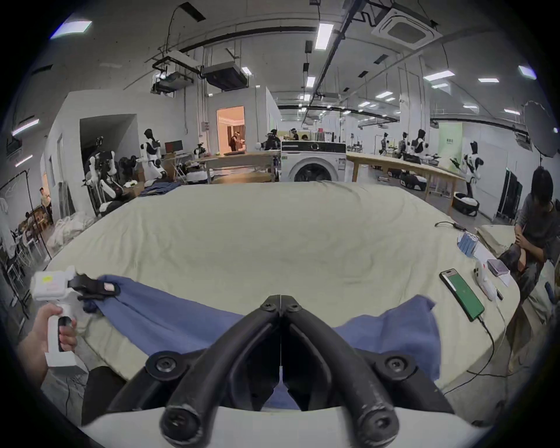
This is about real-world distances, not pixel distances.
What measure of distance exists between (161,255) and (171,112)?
254.77 inches

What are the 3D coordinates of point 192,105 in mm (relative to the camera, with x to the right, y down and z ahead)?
(-3193, -4305, 4459)

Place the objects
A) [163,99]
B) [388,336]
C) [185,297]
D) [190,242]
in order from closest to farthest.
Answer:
[388,336]
[185,297]
[190,242]
[163,99]

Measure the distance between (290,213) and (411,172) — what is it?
4.330m

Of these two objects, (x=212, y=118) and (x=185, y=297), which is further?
(x=212, y=118)

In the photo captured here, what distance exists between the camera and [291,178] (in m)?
1.481

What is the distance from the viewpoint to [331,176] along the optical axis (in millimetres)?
1438

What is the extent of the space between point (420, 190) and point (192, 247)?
4.707 metres

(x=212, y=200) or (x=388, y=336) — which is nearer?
(x=388, y=336)

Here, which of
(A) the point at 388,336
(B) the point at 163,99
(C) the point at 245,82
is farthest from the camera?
(C) the point at 245,82

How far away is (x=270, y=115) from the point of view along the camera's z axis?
5779 millimetres

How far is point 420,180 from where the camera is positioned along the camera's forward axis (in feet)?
9.745

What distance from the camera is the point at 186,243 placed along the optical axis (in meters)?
0.436

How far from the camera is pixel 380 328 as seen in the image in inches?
7.87

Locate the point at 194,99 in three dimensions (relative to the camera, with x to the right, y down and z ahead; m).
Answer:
(-3.094, -4.506, 4.354)

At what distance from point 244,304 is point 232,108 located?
707.3 cm

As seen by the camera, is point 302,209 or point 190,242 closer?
point 190,242

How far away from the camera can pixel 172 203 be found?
76.0 centimetres

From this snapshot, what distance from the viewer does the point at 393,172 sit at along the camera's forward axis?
4.199 metres

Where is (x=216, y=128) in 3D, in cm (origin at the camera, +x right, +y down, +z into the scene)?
(-247.8, -377.1, 551.6)

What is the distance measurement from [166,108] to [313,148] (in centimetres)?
583.0

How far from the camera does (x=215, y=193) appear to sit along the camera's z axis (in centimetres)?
87.6

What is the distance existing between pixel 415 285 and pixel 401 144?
573.3cm
